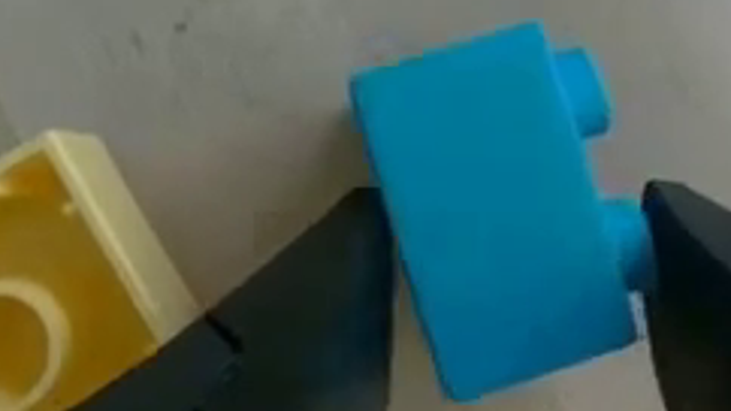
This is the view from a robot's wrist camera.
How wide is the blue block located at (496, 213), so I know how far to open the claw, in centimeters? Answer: Roughly 2.0 centimeters.
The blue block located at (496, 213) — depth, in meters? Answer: Its depth is about 0.094 meters.
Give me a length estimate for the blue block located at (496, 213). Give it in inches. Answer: I make the blue block located at (496, 213) about 1.3 inches.
